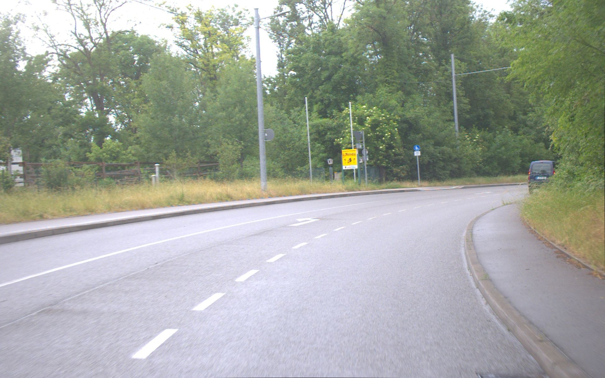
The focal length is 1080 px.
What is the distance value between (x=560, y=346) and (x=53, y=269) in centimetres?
888

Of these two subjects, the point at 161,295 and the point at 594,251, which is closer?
the point at 161,295

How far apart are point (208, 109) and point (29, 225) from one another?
31.9m

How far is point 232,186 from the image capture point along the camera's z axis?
164 ft

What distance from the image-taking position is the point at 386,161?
76.2 m

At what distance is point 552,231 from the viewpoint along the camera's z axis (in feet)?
65.6

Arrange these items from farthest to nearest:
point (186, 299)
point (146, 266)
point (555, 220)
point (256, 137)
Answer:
point (256, 137), point (555, 220), point (146, 266), point (186, 299)

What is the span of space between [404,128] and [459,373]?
223 ft

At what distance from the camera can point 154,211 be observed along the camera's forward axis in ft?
108

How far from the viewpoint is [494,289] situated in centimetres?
1286

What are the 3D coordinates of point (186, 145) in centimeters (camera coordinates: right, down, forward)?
(-607, -211, 5745)

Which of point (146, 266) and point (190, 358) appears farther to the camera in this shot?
point (146, 266)

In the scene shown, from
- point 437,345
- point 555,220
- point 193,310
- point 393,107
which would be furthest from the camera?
point 393,107

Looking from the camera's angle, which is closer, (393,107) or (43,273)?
(43,273)

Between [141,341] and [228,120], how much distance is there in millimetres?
49565

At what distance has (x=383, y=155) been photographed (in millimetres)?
76297

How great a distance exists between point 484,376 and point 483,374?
0.12m

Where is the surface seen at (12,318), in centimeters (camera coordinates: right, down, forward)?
(-281, 129, 1054)

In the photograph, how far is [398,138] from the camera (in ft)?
247

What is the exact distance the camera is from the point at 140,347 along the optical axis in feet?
29.7

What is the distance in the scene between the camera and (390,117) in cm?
7602

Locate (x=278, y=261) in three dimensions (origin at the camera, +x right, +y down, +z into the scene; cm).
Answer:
(-35, 121, 1724)

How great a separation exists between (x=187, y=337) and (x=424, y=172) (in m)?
70.3
